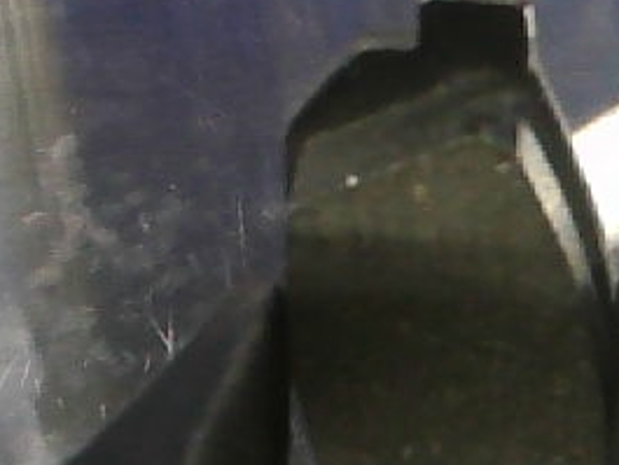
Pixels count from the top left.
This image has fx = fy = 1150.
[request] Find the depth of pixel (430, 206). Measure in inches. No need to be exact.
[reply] 4in.
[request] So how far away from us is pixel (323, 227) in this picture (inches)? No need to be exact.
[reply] 5in.
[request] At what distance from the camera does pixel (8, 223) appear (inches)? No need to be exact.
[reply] 15in.
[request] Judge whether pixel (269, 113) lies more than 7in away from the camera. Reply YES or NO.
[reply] YES.
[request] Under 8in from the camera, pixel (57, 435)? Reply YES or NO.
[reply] NO.
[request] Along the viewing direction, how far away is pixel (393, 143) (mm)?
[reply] 110mm.
